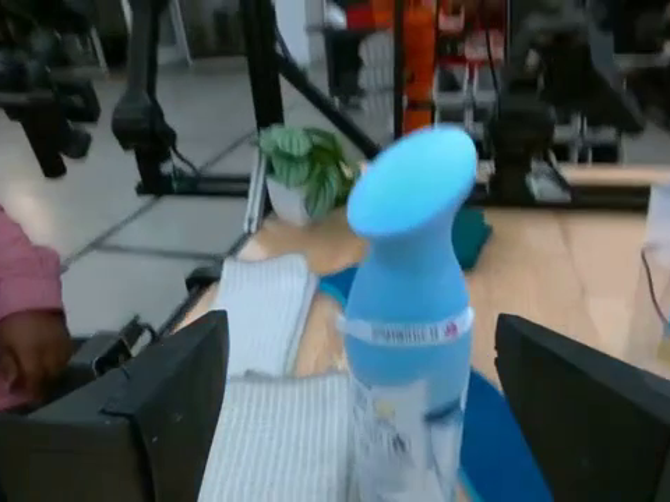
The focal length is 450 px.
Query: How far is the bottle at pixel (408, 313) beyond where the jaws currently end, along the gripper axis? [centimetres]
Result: Roughly 6.6 centimetres
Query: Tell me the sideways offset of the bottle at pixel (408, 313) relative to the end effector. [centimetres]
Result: Right by 2.4 centimetres
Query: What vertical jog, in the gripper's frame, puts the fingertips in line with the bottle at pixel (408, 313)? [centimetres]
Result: Down by 3.1 centimetres
